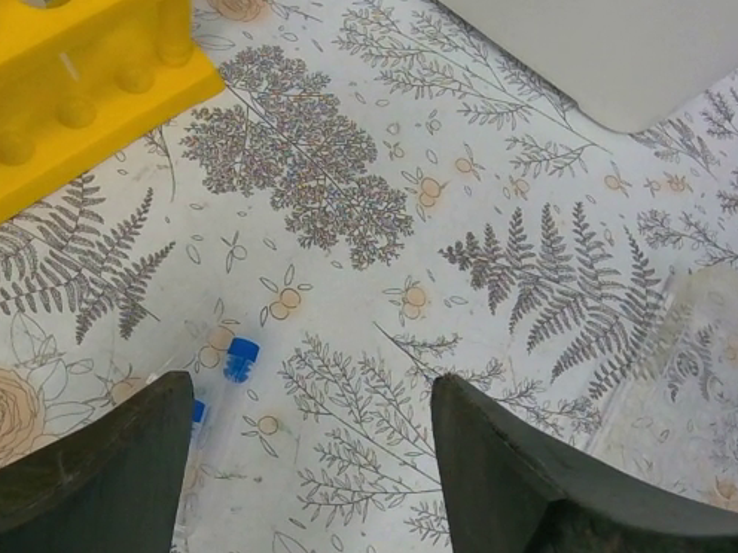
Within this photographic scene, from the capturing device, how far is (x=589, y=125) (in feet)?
1.240

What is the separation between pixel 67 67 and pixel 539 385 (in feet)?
0.829

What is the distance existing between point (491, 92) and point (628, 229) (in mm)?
105

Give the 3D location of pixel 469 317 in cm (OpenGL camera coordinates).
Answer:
(4.8, -2.0, -31.7)

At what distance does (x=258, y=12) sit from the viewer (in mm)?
340

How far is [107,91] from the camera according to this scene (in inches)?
11.18

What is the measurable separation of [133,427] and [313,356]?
18.6 centimetres

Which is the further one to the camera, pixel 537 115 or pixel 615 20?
pixel 537 115

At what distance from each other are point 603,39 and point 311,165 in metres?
0.156

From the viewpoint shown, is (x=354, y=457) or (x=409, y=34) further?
(x=409, y=34)

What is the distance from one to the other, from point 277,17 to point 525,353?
21.5 cm

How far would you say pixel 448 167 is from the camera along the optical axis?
0.342 meters

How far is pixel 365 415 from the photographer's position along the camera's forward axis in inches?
11.25

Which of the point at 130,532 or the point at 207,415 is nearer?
the point at 130,532

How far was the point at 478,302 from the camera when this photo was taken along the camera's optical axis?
321 millimetres

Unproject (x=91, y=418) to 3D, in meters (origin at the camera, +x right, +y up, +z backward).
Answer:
(-0.114, -0.058, -0.252)

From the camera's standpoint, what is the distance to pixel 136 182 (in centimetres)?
29.1

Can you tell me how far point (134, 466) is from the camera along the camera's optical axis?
0.323 feet

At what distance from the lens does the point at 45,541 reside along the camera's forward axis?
66 millimetres

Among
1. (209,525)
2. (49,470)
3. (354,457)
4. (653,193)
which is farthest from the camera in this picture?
(653,193)

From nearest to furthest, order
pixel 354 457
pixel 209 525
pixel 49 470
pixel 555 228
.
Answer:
pixel 49 470, pixel 209 525, pixel 354 457, pixel 555 228

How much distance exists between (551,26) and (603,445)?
8.31 inches

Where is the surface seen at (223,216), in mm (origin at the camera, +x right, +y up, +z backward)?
(-68, 28, -298)
